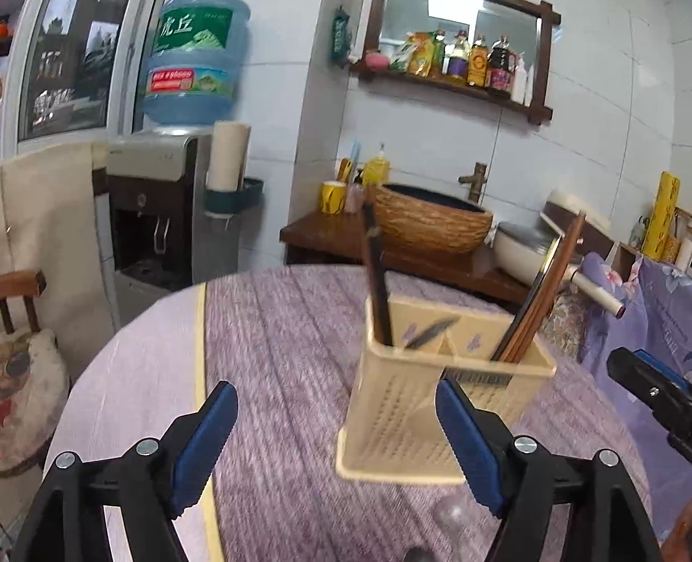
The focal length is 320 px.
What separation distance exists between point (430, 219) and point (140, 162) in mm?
745

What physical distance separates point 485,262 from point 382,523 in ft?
2.68

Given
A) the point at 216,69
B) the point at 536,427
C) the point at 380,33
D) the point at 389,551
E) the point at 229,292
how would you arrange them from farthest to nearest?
the point at 380,33 > the point at 216,69 > the point at 229,292 > the point at 536,427 > the point at 389,551

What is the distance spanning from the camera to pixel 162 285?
30.23 inches

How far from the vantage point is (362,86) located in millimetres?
1054

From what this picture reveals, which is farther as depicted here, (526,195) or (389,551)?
(526,195)

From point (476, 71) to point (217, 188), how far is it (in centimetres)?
93.0

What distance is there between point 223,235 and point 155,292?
0.26 metres

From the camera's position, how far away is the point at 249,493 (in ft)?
0.69

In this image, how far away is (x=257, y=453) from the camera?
0.820 ft

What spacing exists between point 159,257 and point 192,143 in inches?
12.98

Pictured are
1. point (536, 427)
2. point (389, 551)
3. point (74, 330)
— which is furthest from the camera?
point (74, 330)

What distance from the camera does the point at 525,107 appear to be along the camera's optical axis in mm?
863

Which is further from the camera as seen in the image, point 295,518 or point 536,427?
point 536,427

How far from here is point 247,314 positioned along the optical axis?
1.457ft

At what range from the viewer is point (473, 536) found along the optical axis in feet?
0.63

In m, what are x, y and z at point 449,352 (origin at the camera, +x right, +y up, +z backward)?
(0.084, -0.056, -0.242)

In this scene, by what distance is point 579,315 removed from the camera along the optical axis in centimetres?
70.9

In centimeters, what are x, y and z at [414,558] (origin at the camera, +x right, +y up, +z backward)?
(5.3, -20.3, -16.3)

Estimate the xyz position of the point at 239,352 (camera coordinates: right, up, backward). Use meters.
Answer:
(-0.133, -0.087, -0.370)

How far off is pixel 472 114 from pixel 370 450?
1.17 metres

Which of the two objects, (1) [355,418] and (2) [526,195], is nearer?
(1) [355,418]

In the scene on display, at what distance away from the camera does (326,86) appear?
872mm
